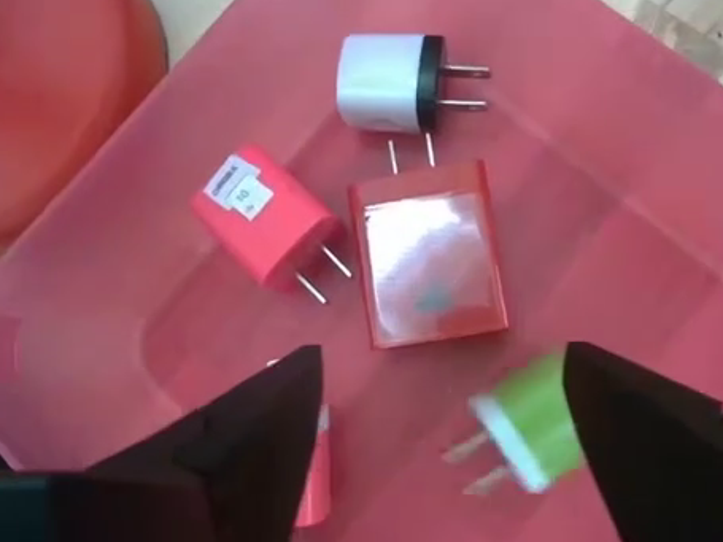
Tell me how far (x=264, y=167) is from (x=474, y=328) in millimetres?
90

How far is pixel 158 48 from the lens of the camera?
230 mm

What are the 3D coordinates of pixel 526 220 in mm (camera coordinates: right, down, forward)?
(64, -20, 194)

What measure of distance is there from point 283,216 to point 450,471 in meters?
0.109

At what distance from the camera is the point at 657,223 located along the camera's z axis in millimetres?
184

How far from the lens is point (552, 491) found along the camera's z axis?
0.586 feet

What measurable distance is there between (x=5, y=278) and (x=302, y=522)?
11.8cm

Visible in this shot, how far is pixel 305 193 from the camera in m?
0.180

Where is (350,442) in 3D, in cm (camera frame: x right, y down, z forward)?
(-0.4, 6.5, 19.4)

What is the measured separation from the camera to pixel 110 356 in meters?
0.210

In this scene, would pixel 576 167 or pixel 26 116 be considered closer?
pixel 576 167

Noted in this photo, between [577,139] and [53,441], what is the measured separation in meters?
0.208

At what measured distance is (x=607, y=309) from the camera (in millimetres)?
183

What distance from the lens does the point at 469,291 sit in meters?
0.173

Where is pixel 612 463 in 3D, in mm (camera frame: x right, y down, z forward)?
(43, 33, 84)

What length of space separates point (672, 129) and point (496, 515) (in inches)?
5.68

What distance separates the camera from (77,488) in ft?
0.125

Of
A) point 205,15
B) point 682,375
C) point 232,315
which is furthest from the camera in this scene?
point 205,15

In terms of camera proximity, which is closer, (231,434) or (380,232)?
(231,434)

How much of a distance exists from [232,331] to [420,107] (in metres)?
0.112

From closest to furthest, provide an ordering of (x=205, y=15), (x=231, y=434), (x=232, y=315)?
(x=231, y=434) → (x=232, y=315) → (x=205, y=15)

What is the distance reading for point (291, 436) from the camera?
0.084 metres
